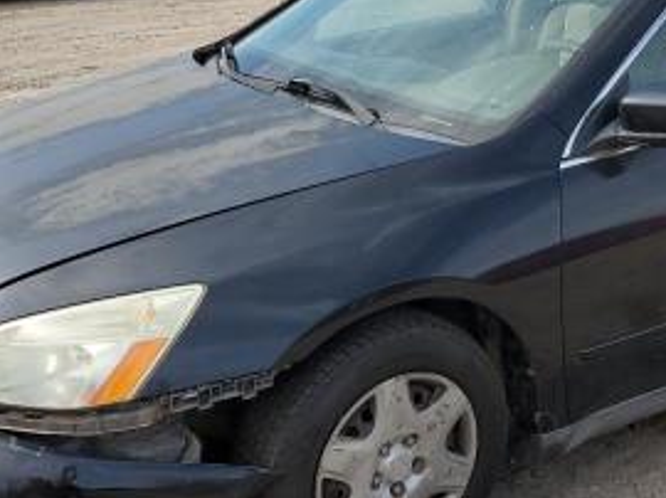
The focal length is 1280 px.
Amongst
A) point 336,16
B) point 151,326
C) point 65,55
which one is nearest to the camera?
point 151,326

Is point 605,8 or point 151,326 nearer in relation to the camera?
point 151,326

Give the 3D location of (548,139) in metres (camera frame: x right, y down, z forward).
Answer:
(0.55, -0.28, 3.20)

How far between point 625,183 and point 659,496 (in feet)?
3.01

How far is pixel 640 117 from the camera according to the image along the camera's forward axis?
3.14m

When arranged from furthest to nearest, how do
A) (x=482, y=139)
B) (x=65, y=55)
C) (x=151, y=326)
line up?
(x=65, y=55) > (x=482, y=139) > (x=151, y=326)

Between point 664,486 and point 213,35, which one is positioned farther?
point 213,35

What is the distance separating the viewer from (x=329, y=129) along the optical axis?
133 inches

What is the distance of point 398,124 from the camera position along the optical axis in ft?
11.0

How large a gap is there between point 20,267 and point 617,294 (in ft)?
4.87

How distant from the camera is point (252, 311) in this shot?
277 cm

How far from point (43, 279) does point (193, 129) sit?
2.73 ft

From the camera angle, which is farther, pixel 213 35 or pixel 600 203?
pixel 213 35

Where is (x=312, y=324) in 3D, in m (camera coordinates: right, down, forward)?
(-0.04, 0.16, 2.80)

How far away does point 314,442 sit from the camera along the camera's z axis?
112 inches

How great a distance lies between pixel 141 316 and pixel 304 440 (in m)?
0.45

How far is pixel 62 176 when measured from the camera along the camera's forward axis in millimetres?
3301

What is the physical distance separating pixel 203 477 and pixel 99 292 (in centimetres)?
45

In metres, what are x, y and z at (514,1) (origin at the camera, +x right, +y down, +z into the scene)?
(0.53, -0.73, 3.70)

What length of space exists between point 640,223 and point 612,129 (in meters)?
0.26

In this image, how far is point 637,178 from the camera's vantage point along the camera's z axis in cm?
328

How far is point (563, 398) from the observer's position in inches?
129

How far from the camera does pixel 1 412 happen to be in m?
2.70
